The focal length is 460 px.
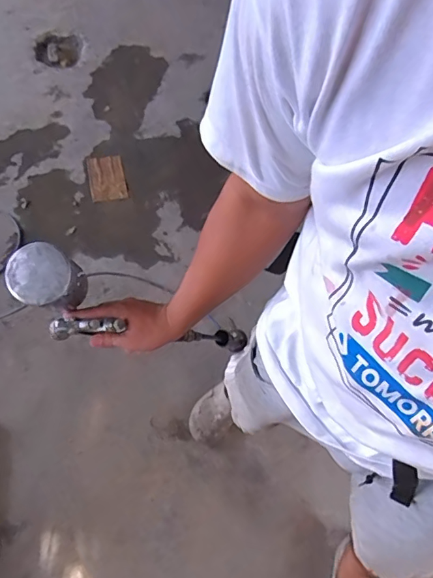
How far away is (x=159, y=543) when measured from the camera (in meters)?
1.22

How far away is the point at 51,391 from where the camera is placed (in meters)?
1.41

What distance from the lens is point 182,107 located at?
208.1cm

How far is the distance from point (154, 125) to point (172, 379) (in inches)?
46.35

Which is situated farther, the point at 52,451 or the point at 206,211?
the point at 206,211

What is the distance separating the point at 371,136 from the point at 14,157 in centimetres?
191.9

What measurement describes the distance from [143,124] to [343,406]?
6.069 ft

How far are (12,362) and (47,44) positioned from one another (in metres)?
1.76

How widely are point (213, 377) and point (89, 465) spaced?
0.43 meters

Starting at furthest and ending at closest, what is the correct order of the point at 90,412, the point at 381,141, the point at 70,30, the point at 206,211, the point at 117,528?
the point at 70,30
the point at 206,211
the point at 90,412
the point at 117,528
the point at 381,141

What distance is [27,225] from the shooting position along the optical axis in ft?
5.61

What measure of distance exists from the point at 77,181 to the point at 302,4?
1.74 m

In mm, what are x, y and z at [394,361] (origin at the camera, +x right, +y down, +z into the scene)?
(132, 53, 340)

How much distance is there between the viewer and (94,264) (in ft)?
5.24

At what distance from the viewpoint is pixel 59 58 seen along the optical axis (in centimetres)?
228.8

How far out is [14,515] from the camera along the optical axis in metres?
1.21

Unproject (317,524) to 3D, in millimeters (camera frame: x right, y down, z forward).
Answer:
(273, 639, 1250)

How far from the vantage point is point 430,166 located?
0.24 m

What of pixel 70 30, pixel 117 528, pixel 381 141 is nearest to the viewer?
pixel 381 141

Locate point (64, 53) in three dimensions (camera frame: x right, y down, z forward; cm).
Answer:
(-76.0, -118.2, 231.1)

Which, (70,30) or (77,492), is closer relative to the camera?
(77,492)

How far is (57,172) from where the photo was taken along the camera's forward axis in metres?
1.86

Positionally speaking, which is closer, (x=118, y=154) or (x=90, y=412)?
(x=90, y=412)
